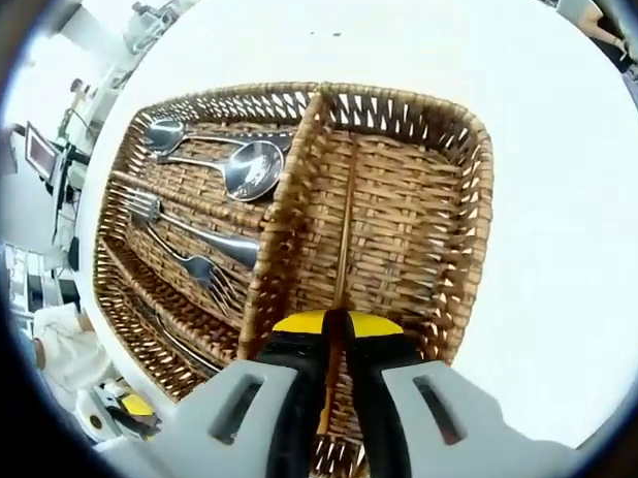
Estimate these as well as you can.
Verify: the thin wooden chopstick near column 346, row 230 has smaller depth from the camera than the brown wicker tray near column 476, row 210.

nope

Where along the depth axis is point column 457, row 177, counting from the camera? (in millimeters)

The camera is 110mm from point column 457, row 177.

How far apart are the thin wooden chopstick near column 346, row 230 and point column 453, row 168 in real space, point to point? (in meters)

It's about 0.078m.

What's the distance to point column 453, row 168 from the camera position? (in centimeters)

About 11.1cm from the camera.

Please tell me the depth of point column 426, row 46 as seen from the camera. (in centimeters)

12.8cm.

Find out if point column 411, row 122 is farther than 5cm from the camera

yep

